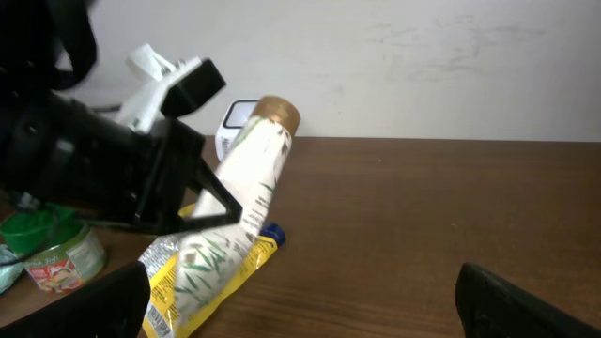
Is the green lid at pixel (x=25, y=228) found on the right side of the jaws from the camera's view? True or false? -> False.
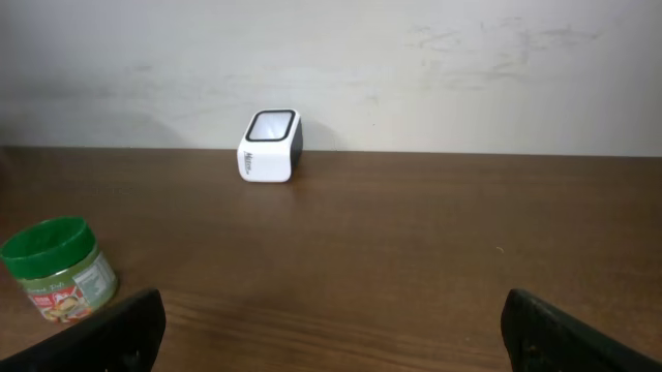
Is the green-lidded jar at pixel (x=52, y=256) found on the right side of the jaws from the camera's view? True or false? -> False.
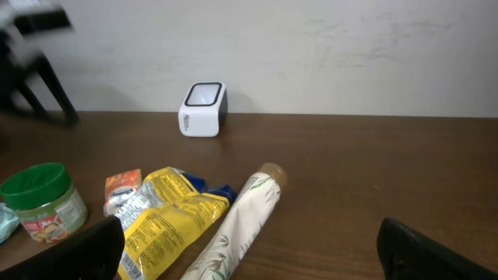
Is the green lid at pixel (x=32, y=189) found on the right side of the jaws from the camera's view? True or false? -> False.
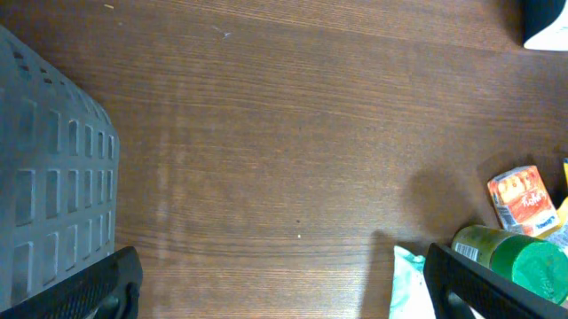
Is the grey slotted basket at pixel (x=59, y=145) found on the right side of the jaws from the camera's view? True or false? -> False.
